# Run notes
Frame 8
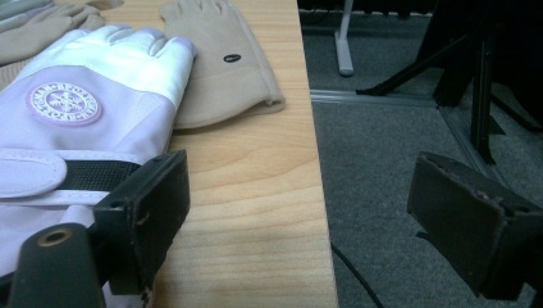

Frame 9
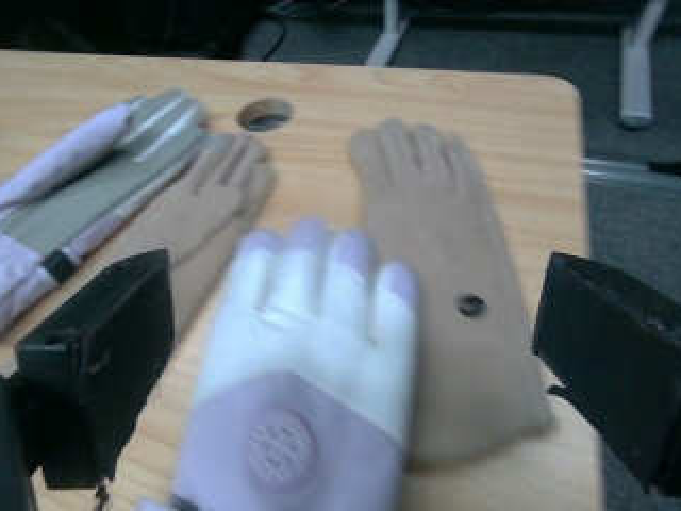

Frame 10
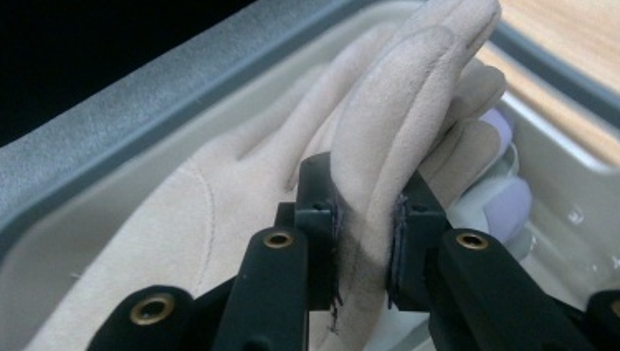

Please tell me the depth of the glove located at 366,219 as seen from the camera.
roughly 3.4 inches
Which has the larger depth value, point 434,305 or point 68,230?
point 68,230
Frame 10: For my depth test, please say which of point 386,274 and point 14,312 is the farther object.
point 14,312
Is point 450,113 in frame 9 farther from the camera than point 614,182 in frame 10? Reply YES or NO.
YES
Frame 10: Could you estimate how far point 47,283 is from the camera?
roughly 7.6 inches
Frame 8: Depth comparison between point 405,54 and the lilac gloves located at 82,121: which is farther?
point 405,54
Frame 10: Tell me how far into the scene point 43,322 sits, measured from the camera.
roughly 7.2 inches
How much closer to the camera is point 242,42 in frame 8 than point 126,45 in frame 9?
42.2 inches
